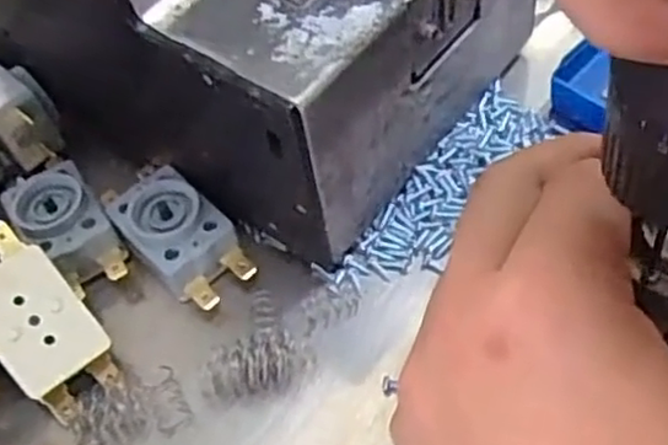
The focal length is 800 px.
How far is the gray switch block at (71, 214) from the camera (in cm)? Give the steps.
Edges: (46, 167), (118, 279)
True size ≈ 4.3 cm
Size in pixels = sqrt((118 - 46)^2 + (279 - 167)^2) = 133 px
Depth = focal length * true size / size in pixels = 800 * 4.3 / 133 = 25.9 cm
